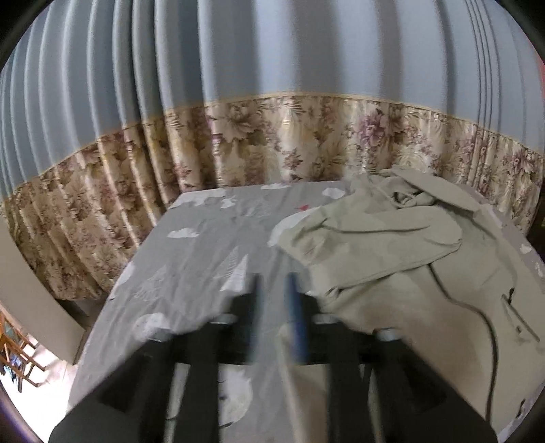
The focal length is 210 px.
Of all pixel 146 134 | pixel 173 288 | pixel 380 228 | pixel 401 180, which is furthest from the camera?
pixel 146 134

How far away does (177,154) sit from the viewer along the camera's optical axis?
540mm

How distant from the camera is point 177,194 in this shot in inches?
25.30

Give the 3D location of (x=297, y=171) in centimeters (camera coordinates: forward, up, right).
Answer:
(57.4, 14.9, 7.0)

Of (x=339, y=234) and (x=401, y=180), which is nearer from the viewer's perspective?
(x=339, y=234)

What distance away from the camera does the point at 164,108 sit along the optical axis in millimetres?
464

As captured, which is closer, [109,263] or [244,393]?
[244,393]

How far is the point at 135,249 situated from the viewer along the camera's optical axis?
31.58 inches

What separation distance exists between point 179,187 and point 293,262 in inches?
19.56

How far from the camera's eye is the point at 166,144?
0.559 meters

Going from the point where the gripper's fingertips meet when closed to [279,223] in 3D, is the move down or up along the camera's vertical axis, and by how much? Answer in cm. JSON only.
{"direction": "up", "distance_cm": 3.6}

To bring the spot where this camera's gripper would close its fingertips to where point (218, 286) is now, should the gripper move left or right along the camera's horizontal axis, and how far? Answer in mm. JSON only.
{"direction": "left", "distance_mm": 82}

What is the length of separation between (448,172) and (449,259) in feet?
1.992

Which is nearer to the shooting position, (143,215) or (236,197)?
(236,197)

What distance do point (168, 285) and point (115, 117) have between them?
1.851ft

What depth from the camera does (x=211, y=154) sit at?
0.619 meters

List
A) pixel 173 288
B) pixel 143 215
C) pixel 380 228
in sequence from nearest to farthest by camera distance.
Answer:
pixel 173 288
pixel 380 228
pixel 143 215

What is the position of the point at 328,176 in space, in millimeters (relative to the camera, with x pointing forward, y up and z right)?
(691, 164, 191)

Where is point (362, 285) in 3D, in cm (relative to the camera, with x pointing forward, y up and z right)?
(25.0, -8.1, 11.8)

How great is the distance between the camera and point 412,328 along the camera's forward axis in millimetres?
189

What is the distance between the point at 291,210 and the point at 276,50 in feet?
1.367

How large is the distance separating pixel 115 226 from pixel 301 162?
79.3 centimetres

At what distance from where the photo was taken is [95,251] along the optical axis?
2.594ft

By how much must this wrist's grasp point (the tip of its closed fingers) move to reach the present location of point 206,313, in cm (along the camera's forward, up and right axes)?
(12.7, -8.7, -9.1)

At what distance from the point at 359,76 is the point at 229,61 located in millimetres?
371

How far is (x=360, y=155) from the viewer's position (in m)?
0.606

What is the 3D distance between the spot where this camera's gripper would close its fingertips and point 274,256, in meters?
0.215
